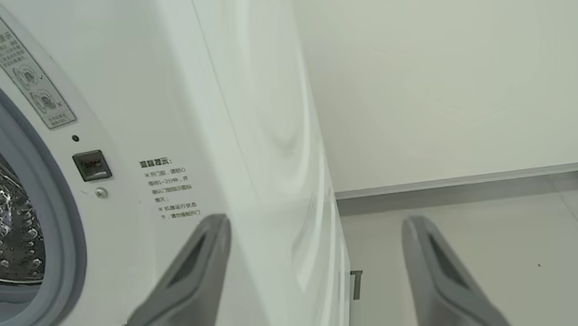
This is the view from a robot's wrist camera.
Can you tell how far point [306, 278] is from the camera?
49.0 cm
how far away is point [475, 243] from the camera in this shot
88.9 cm
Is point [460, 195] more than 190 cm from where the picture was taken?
no
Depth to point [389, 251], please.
93.3 cm
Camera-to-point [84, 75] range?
27.8 cm
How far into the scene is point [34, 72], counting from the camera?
30.1 cm
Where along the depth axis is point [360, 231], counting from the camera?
102.5 cm
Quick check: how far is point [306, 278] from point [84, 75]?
31.5 cm
